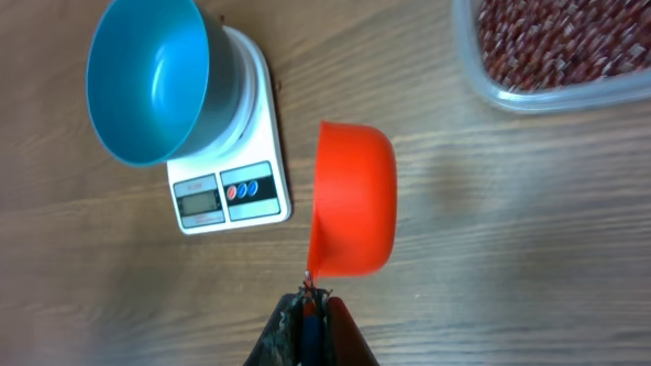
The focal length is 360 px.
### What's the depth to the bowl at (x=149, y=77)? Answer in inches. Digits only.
15.4

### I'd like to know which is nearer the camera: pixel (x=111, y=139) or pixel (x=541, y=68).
pixel (x=541, y=68)

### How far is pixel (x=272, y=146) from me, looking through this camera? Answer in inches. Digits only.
13.9

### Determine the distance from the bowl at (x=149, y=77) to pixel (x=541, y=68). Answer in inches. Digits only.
14.8

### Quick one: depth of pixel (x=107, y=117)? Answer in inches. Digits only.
14.2

